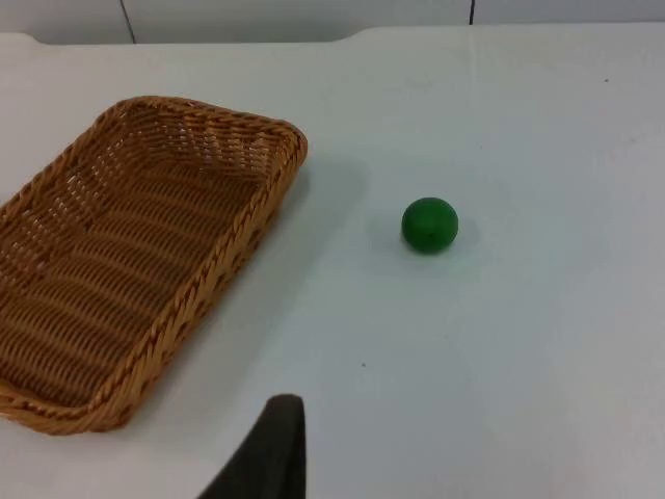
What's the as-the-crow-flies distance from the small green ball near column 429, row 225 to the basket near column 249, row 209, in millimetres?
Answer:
135 mm
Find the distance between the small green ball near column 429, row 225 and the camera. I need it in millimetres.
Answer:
477 mm
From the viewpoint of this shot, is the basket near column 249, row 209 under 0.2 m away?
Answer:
no
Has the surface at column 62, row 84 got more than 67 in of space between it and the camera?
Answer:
no
